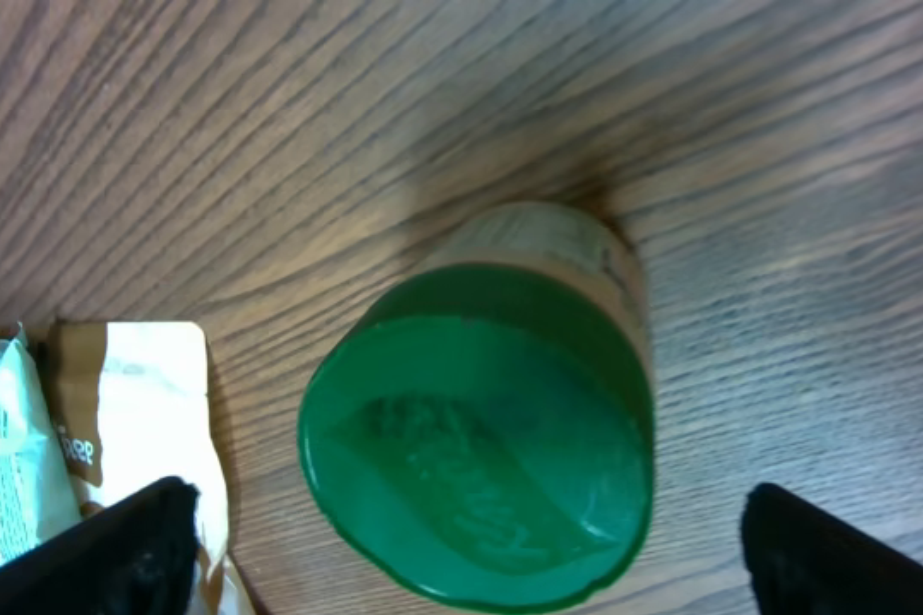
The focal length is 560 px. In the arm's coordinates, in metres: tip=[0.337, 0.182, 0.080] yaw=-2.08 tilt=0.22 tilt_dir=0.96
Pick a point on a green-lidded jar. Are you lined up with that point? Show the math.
Green-lidded jar: pixel (475, 420)
Spot straight below the gripper: (485, 497)
Gap right in the picture ≈ -0.002 m
Gap up in the picture ≈ 0.015 m
Picture right, in the arm's axes = (cos(yaw), sin(yaw)) = (cos(-2.08), sin(-2.08)) = (-0.487, -0.873)
Picture up, in the arm's axes = (-sin(yaw), cos(yaw)) = (0.873, -0.487)
Move = gap right · picture right + gap up · picture up = -0.002 · (-0.487, -0.873) + 0.015 · (0.873, -0.487) = (0.014, -0.006) m
New position = tip + move = (0.337, 0.182) + (0.014, -0.006) = (0.351, 0.176) m
Length of the move = √(0.014² + (-0.006)²) = 0.015 m
Lined up (within 0.02 m)? 0.015 < 0.02, so yes
